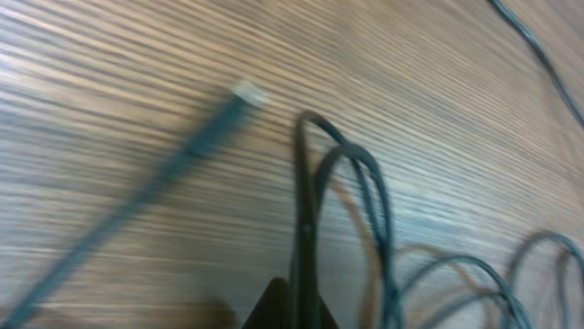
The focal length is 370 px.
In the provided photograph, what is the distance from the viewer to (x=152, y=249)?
0.115 m

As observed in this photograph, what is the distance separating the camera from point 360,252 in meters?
0.160

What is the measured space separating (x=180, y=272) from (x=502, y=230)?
0.191 m

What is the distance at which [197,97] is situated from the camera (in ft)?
0.396

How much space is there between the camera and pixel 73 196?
0.104 m

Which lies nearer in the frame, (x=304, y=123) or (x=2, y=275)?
(x=2, y=275)

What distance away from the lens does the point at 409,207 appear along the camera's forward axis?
0.572ft

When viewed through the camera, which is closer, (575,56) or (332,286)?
(332,286)

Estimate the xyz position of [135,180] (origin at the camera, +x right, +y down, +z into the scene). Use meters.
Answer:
(-0.048, 0.005, 0.112)

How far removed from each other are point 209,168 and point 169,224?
22 mm

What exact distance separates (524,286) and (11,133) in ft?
0.919

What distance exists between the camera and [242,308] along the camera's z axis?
13.2 cm

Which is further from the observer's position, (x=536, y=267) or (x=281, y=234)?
(x=536, y=267)

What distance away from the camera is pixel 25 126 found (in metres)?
0.097

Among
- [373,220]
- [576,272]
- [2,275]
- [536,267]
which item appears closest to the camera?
[2,275]

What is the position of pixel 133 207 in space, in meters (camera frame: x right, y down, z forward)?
(-0.048, 0.013, 0.112)

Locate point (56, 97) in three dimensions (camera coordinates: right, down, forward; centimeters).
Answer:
(-6.5, -1.8, 10.1)

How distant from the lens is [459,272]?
198 mm

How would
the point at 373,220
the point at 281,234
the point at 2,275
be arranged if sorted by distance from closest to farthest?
the point at 2,275 → the point at 281,234 → the point at 373,220

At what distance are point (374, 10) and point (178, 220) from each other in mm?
119

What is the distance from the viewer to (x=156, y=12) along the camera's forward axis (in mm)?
113

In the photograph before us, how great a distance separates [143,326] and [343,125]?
0.103 m

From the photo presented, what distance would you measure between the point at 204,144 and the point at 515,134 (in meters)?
0.194
